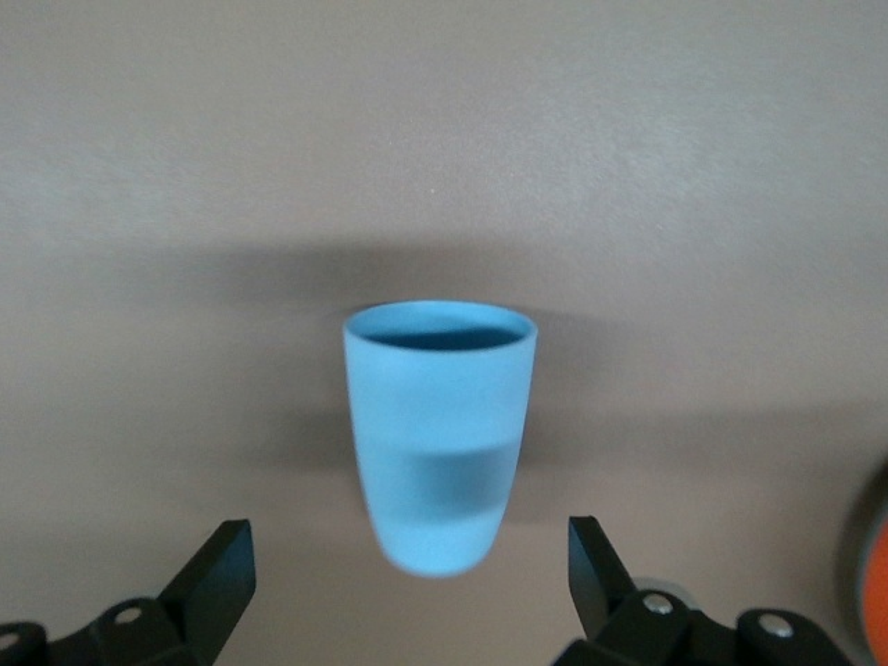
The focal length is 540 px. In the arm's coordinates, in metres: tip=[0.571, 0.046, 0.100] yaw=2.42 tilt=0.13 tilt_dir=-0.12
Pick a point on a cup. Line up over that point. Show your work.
Cup: at (439, 371)
Going straight down, the gripper lands at: (432, 462)
Gap right in the image ~ 0.003 m
Gap up in the image ~ 0.039 m
Image right, in the arm's axes = (cos(yaw), sin(yaw)) = (cos(2.42), sin(2.42)) = (-0.751, 0.661)
Image up, in the arm's axes = (-sin(yaw), cos(yaw)) = (-0.661, -0.751)
Move = gap right * image right + gap up * image up = 0.003 * (-0.751, 0.661) + 0.039 * (-0.661, -0.751) = (-0.028, -0.027) m
Goal = tip + move = (0.571, 0.046) + (-0.028, -0.027) = (0.543, 0.019) m
Length of the move = sqrt((-0.028)**2 + (-0.027)**2) = 0.039 m
Lined up to begin with (within 0.02 m)? 0.039 >= 0.02, so no
